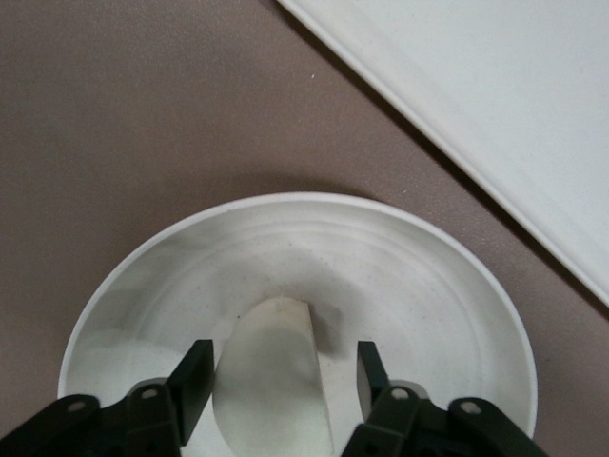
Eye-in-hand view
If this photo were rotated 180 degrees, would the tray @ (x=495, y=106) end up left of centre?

Yes.

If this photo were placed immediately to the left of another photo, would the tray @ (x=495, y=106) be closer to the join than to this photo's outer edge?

Yes.

